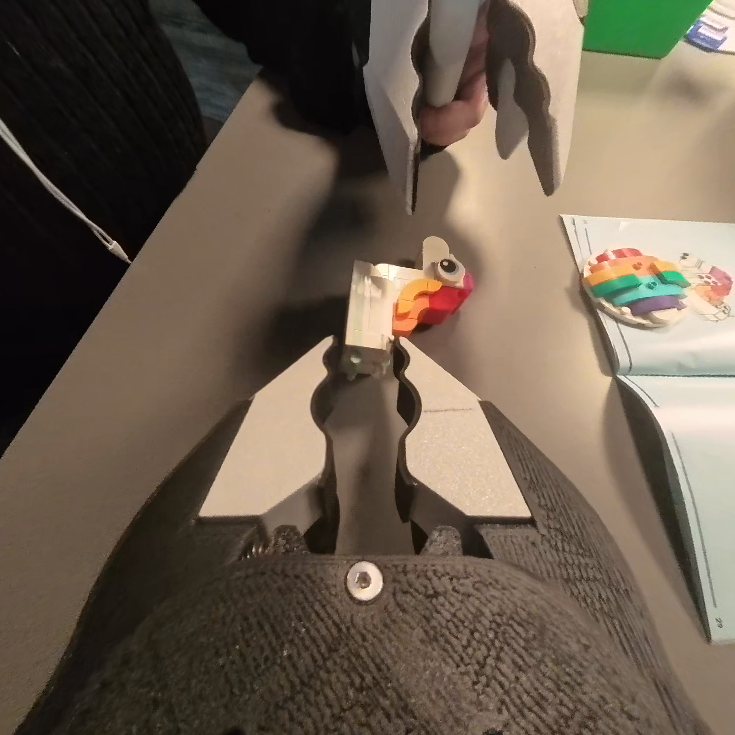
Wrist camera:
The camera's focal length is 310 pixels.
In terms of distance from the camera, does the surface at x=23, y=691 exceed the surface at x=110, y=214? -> no
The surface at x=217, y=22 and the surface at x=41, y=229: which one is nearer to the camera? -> the surface at x=41, y=229
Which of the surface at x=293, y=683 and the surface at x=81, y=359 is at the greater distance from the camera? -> the surface at x=81, y=359
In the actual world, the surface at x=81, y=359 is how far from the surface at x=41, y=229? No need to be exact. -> 0.06 meters
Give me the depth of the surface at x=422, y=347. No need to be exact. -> 0.18 meters
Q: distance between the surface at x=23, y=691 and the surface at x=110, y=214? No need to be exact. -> 0.21 meters
